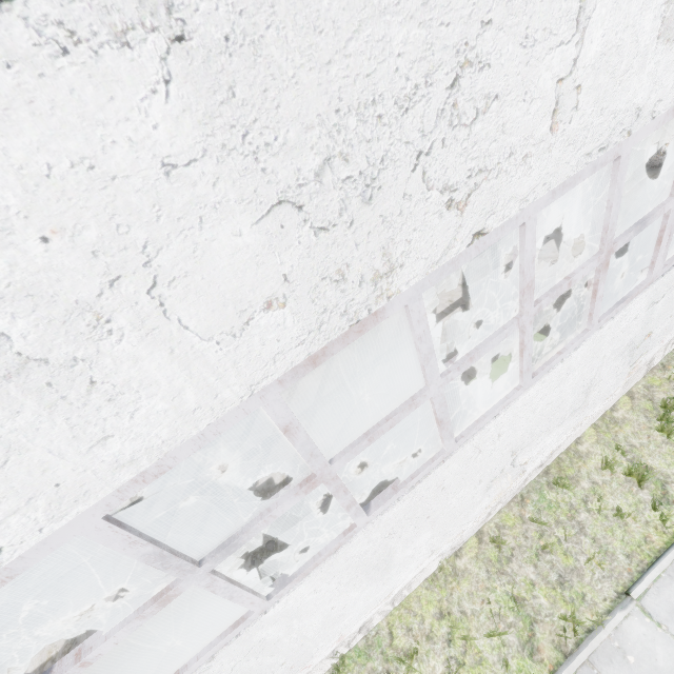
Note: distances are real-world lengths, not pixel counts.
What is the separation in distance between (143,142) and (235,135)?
0.38 meters

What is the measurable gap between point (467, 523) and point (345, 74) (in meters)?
5.93

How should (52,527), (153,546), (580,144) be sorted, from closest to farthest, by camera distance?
(52,527), (153,546), (580,144)

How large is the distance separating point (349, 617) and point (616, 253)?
34.9 ft

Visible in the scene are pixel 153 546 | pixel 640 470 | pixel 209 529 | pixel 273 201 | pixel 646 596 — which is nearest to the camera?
pixel 273 201

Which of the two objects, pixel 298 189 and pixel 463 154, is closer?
pixel 298 189

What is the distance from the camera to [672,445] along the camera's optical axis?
5.64 metres

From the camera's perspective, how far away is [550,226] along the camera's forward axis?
36.1 feet

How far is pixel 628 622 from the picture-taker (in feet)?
14.4

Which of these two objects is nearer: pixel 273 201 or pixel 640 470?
pixel 273 201

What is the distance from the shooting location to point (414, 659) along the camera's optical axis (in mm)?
4832

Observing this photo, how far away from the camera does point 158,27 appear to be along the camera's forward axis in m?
1.26

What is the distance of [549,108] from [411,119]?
1.25m

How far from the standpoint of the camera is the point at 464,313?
9445 mm

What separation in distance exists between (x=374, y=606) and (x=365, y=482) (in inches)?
86.4

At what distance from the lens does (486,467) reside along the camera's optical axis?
4.68m

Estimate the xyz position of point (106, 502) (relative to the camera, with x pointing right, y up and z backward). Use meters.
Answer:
(-1.41, -1.01, -2.06)

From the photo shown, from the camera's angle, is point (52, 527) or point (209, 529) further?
point (209, 529)

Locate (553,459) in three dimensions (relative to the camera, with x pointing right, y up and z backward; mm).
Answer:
(3906, -2214, -6082)

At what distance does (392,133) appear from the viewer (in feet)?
6.21

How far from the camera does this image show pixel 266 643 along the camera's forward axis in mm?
3770

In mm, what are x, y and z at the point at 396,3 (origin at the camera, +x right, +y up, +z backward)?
(286, 1603, -1621)

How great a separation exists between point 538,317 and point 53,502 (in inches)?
372
